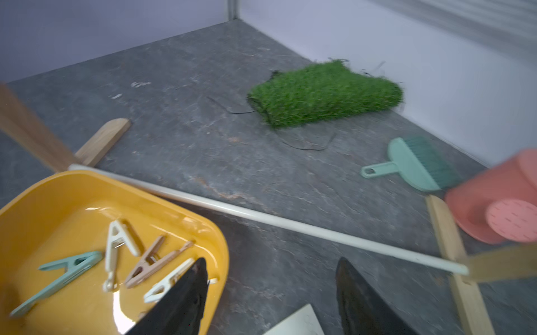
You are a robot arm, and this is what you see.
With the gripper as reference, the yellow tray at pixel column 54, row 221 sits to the left.
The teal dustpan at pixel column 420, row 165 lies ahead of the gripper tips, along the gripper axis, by 0.273 meters.
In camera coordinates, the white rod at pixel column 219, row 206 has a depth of 0.276 meters.
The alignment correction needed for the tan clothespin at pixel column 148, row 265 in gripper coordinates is 0.150 meters left and 0.119 meters down.
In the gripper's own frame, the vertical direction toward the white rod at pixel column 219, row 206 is down.
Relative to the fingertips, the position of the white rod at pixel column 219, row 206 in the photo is higher.
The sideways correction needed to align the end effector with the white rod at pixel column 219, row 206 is 0.077 meters left.
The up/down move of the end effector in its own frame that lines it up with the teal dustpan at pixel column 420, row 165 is 0.084 meters down.
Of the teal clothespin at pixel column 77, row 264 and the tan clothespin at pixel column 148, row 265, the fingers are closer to the tan clothespin.
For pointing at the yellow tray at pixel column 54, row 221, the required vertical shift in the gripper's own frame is down.
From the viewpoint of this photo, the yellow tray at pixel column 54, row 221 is 0.236 meters away.
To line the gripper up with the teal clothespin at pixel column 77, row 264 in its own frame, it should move 0.230 meters left and 0.113 meters down.
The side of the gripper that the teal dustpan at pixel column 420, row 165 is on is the right.
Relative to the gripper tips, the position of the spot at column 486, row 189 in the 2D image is higher.
